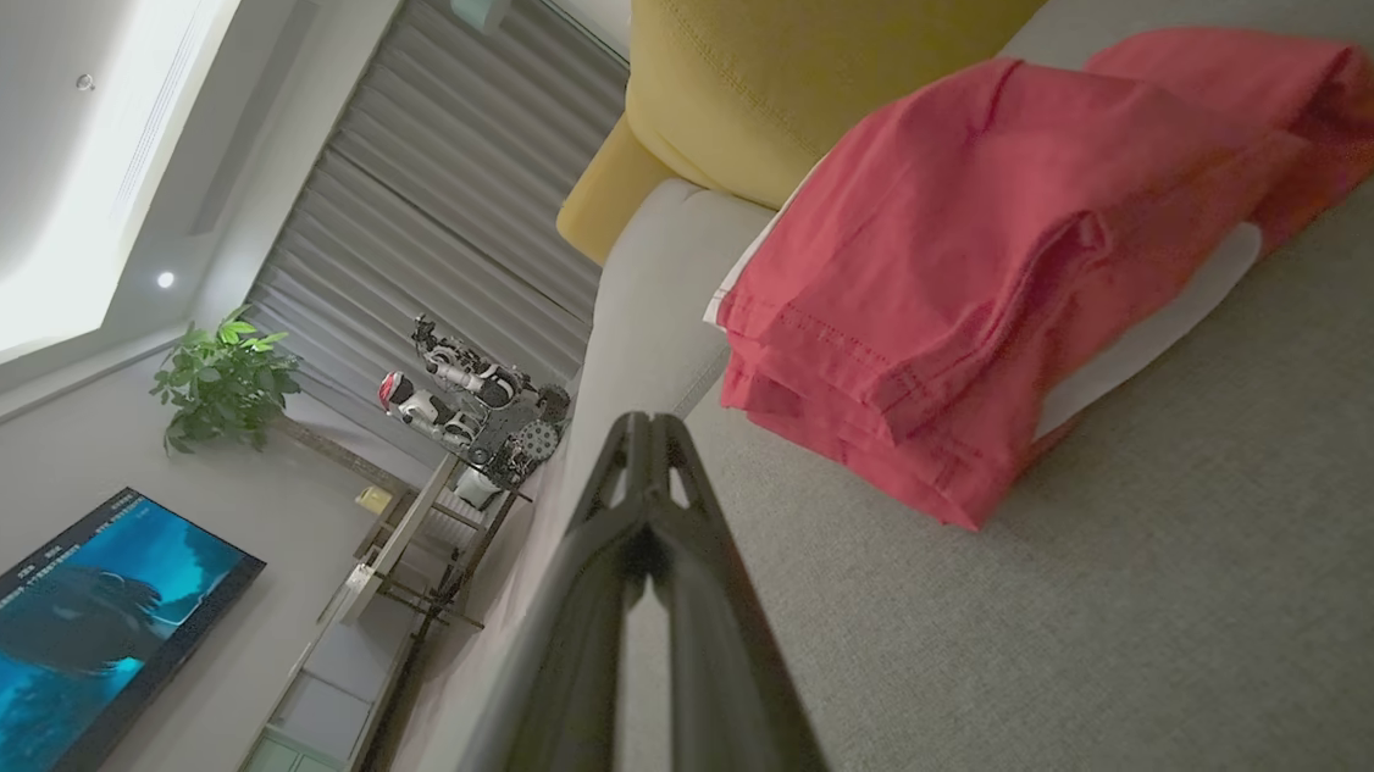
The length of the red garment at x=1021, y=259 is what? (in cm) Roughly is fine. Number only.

22

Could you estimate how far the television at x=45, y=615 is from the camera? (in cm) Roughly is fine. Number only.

211

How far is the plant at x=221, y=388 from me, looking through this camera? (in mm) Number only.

3171

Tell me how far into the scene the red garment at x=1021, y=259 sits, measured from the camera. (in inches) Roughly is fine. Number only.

7

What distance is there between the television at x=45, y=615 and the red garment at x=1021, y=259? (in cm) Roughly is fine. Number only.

313

